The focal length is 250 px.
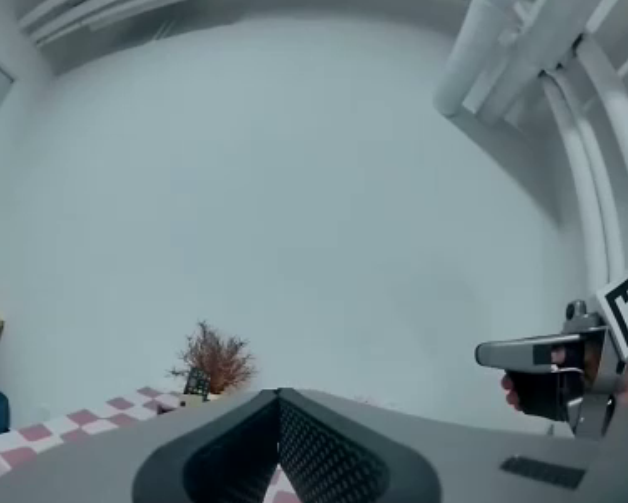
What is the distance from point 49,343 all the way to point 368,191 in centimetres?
151.0

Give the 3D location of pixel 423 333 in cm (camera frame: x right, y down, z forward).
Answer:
(35.4, 25.5, 76.5)

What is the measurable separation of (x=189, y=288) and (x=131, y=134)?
0.853 meters

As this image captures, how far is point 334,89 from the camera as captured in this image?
1012 mm

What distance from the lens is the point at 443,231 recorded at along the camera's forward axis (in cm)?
85.0

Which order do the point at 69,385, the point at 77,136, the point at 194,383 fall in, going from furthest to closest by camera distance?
the point at 77,136, the point at 69,385, the point at 194,383

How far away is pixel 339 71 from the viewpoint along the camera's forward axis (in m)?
1.044

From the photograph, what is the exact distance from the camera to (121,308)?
0.772 meters

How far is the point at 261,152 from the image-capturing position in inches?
36.49

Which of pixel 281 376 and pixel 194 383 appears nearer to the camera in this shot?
pixel 194 383

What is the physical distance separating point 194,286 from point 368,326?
59.2cm

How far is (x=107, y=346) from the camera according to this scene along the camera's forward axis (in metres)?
0.732

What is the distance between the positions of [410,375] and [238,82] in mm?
1375

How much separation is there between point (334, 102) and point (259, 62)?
463 millimetres

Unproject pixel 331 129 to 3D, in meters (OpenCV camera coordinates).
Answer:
(0.076, -0.477, 0.953)

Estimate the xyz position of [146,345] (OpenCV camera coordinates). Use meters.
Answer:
(-0.592, 0.332, 0.740)

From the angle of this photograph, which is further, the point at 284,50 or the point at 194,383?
the point at 284,50

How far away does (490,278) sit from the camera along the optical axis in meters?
0.811

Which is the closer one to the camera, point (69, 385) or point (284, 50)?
point (69, 385)

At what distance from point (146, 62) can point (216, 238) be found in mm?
1307

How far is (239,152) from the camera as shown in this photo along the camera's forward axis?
3.044 feet

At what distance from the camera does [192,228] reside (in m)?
0.851

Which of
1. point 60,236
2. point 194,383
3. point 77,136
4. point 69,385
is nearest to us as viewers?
point 194,383
